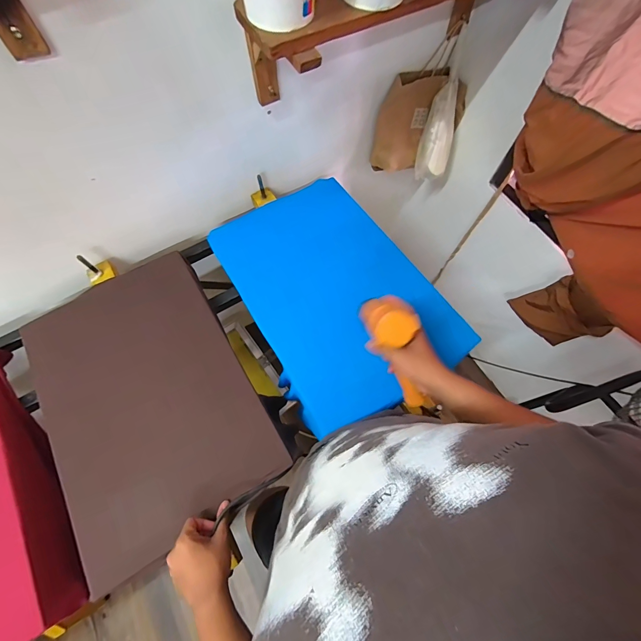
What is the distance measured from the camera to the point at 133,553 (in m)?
0.563

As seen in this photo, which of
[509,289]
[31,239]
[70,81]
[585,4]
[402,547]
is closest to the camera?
[402,547]

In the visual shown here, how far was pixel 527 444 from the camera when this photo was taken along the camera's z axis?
0.237 meters

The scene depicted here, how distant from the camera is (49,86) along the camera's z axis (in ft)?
2.052

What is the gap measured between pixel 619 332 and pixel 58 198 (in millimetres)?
1474

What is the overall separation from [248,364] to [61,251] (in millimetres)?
732

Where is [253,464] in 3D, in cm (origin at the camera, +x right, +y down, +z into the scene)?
(-13.4, 28.5, 62.6)

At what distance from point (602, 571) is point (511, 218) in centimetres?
106.0

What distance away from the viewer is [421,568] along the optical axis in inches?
7.83

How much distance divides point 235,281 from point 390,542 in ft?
2.208

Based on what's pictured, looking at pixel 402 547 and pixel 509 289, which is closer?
pixel 402 547

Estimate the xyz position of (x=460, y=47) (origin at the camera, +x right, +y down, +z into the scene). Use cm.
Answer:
(36.6, -71.6, 82.8)

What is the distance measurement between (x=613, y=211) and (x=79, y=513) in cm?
129.3

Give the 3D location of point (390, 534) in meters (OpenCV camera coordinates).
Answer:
(0.052, 0.159, 0.235)

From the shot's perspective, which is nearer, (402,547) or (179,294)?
(402,547)

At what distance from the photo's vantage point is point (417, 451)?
0.301 m

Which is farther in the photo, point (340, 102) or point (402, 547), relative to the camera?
point (340, 102)

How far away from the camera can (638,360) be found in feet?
2.792

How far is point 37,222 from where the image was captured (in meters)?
0.759

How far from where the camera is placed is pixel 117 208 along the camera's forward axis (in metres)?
0.857

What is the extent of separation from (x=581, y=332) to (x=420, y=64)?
2.898ft

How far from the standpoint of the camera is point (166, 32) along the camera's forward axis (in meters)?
0.624

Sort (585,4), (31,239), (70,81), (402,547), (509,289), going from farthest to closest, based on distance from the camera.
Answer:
(509,289)
(31,239)
(70,81)
(585,4)
(402,547)
